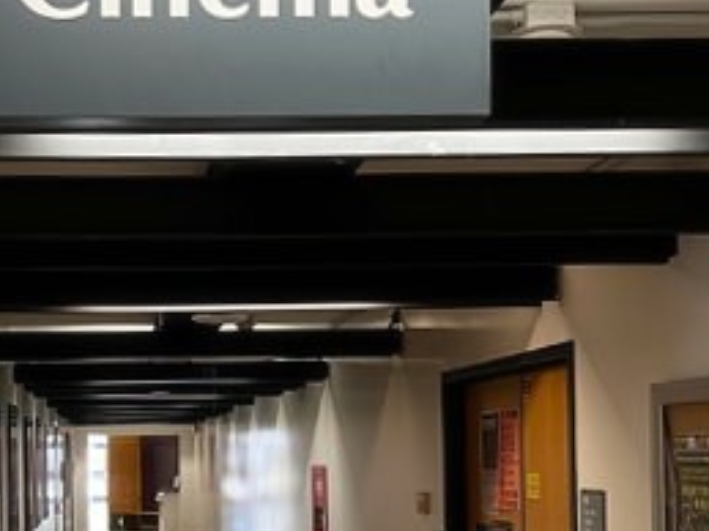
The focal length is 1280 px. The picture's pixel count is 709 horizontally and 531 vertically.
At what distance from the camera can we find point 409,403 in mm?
7490

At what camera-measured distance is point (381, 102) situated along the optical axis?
1141 mm

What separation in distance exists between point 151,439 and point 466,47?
1286 inches

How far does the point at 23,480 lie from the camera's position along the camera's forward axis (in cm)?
1071

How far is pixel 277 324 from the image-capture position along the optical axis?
26.3 ft

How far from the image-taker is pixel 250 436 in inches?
641

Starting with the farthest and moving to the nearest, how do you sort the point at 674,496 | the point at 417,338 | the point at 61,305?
the point at 417,338, the point at 61,305, the point at 674,496

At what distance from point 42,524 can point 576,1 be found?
12.3 meters

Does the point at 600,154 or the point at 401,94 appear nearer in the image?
the point at 401,94

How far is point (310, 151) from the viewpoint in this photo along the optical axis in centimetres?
239

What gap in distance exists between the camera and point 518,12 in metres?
2.78

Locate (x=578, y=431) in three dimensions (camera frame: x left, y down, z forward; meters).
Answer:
(-0.83, 0.63, 4.96)

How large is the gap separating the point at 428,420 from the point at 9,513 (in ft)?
11.9

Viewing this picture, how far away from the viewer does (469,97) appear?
3.78ft

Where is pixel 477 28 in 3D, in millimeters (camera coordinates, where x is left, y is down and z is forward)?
(-101, -200, 1161)

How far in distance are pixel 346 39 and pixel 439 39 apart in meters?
0.08

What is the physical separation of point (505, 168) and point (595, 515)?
1535mm

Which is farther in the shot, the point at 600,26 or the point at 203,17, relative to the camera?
the point at 600,26

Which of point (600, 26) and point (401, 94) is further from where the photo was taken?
point (600, 26)

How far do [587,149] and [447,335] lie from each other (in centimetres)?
422

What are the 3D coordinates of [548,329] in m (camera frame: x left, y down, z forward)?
(-0.76, 0.26, 5.28)

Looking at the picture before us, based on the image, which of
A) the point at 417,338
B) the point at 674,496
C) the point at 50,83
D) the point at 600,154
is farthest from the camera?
the point at 417,338

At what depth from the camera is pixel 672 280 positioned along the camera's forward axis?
4176mm
